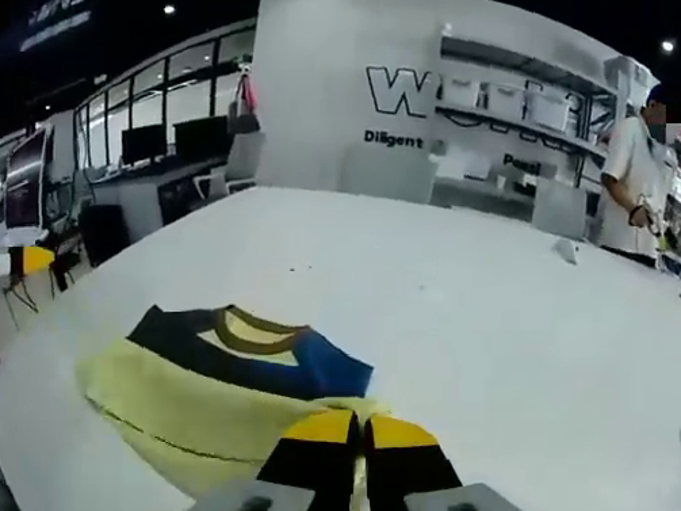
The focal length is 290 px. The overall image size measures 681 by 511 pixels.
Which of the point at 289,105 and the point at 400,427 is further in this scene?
the point at 289,105

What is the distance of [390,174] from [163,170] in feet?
6.308

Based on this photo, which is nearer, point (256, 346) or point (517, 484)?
point (517, 484)

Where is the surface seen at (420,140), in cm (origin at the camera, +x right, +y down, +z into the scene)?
(71.2, -106.5, 239.4)

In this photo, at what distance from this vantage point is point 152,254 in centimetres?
56.2

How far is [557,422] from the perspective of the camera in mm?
213

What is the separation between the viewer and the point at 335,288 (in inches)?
18.21

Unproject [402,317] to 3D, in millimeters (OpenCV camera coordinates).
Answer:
(89, 89, 396)

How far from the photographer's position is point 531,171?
2.154m

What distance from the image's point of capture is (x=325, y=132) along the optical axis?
2.529 m

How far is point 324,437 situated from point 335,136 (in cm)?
272.7

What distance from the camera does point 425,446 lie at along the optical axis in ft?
0.247

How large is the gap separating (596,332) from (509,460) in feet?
1.149

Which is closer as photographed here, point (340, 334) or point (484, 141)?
point (340, 334)

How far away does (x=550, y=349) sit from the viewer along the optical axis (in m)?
0.325

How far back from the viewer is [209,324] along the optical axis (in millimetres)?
355

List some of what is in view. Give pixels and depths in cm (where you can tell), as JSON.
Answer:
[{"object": "yellow T-shirt", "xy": [196, 404], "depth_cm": 19.7}, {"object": "olive collar", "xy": [251, 328], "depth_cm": 35.2}, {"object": "white table", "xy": [474, 309], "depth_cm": 41.6}, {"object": "person", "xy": [630, 174]}]

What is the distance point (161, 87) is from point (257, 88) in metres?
2.334
